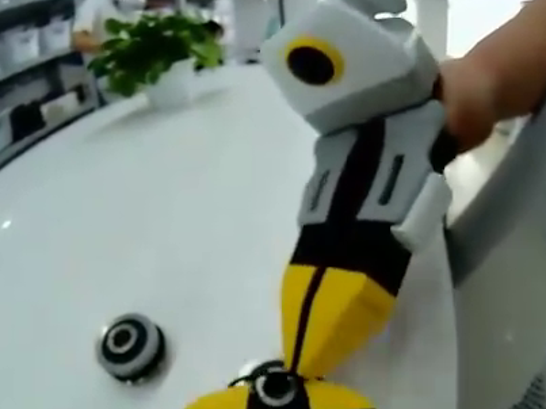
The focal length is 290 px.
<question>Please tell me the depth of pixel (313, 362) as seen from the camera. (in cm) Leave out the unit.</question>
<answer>9.8</answer>
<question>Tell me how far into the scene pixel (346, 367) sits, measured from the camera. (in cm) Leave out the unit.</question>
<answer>13.5</answer>
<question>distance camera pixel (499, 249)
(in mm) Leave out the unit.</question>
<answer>177</answer>
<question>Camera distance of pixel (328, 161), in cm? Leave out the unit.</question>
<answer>15.5</answer>
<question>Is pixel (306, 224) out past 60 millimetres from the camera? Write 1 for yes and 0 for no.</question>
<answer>1</answer>
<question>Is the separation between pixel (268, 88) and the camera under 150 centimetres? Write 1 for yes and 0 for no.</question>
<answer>1</answer>
